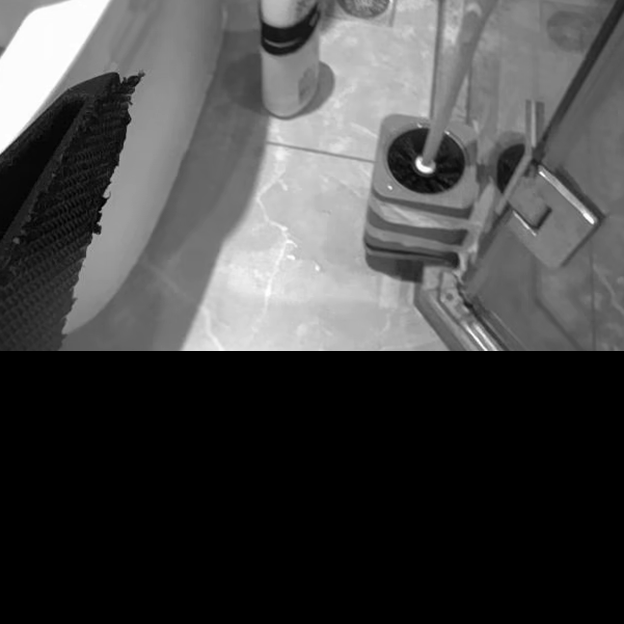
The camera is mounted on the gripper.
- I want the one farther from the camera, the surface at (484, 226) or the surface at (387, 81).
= surface at (387, 81)
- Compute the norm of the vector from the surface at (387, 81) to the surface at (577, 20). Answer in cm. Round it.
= 54
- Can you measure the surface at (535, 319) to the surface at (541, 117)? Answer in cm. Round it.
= 20
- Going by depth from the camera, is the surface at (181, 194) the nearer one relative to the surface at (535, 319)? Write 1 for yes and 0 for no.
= 0
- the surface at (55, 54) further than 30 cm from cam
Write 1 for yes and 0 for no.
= 1
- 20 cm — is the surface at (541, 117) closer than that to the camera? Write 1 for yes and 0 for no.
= 0
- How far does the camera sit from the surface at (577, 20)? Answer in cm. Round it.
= 40
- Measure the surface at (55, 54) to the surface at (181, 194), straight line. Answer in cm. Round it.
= 40
